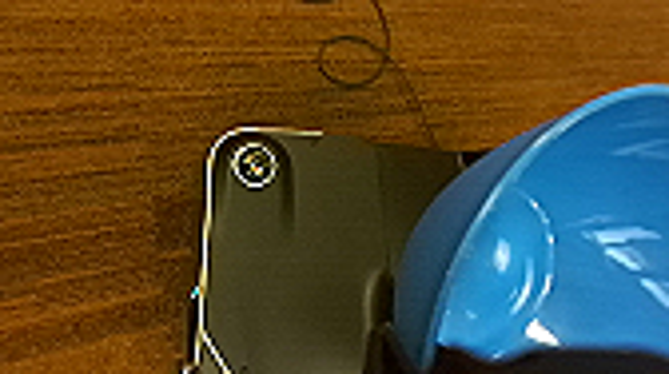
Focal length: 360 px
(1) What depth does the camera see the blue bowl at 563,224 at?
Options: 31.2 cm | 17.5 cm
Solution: 17.5 cm
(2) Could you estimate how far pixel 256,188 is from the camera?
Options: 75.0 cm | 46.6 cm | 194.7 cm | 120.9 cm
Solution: 46.6 cm
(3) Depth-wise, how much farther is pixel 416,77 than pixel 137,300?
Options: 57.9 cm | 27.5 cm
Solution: 27.5 cm
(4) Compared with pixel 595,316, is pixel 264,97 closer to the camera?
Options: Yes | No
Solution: No
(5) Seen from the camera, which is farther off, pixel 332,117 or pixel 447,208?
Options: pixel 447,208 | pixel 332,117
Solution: pixel 332,117
